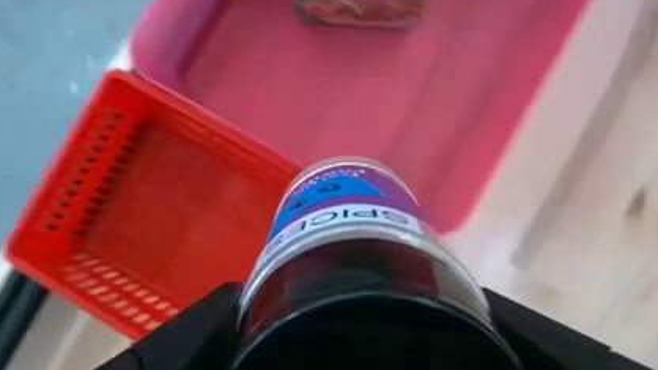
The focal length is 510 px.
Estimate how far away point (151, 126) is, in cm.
30.7
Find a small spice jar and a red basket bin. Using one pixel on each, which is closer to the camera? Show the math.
Small spice jar: pixel (347, 224), depth ≈ 9.2 cm
Red basket bin: pixel (139, 197), depth ≈ 31.0 cm
Depths: 9.2 < 31.0
Closer to the camera: small spice jar
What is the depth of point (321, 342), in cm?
6.7
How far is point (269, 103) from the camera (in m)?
0.31
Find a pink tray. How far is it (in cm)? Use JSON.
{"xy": [493, 87], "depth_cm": 30.5}
